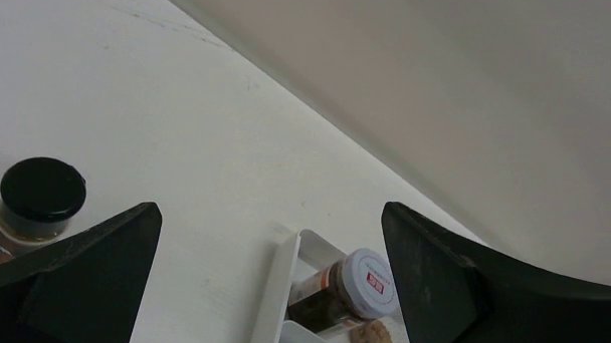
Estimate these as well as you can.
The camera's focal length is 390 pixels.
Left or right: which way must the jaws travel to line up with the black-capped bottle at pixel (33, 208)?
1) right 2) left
2) left

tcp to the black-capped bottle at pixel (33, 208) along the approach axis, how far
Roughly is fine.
3cm

